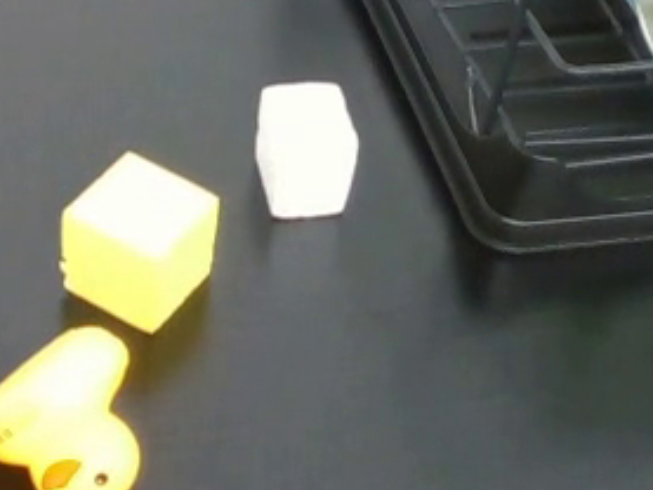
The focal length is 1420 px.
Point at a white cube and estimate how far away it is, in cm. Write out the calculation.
Pixel: (309, 140)
Edges: (306, 83), (306, 217)
Size in the image = 217 - 83 = 134 px
Actual size ≈ 4.9 cm
Depth = focal length * actual size / size in the image = 1420 * 4.9 / 134 = 51.9 cm
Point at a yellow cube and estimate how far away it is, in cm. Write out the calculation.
Pixel: (140, 229)
Edges: (102, 307), (173, 174)
Size in the image = sqrt((173 - 102)^2 + (307 - 174)^2) = 151 px
Actual size ≈ 5.0 cm
Depth = focal length * actual size / size in the image = 1420 * 5.0 / 151 = 47.0 cm
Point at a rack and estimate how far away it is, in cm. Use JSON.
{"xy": [571, 140], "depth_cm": 51.2}
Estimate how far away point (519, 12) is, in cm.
49.5
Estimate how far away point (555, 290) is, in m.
0.513
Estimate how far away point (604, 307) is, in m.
0.510
